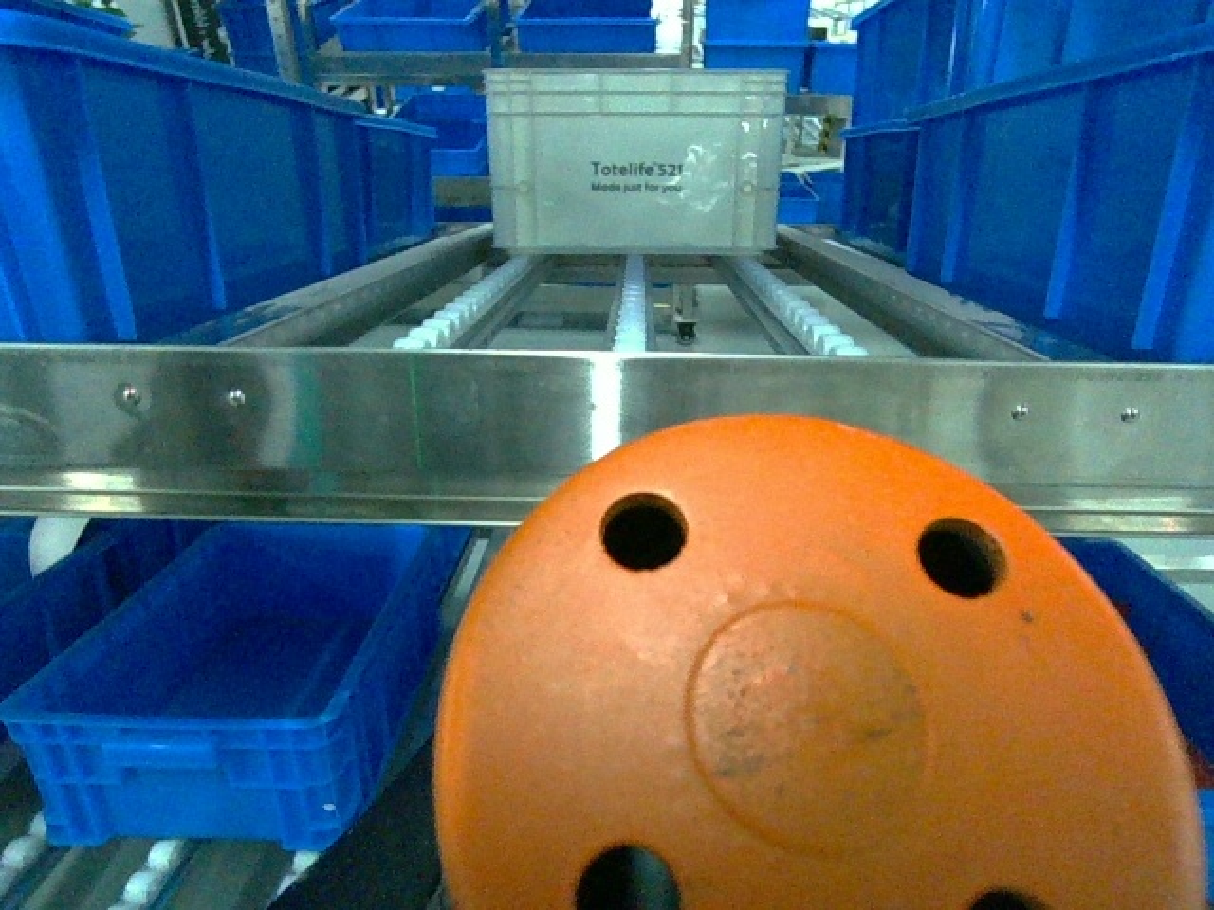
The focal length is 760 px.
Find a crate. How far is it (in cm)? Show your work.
Location: (642, 160)
Edge pixels: (492, 162), (778, 162)
Span in pixels = 778 - 492 = 286 px
Actual span ≈ 36.9 cm
Depth = focal length × actual span / span in pixels = 760 × 36.9 / 286 = 98.1 cm
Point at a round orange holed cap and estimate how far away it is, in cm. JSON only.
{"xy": [778, 664], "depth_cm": 6.9}
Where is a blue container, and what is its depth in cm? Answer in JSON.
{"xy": [1065, 217], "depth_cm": 48.3}
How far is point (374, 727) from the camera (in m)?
0.822
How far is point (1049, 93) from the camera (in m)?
0.511
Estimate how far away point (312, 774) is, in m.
0.718
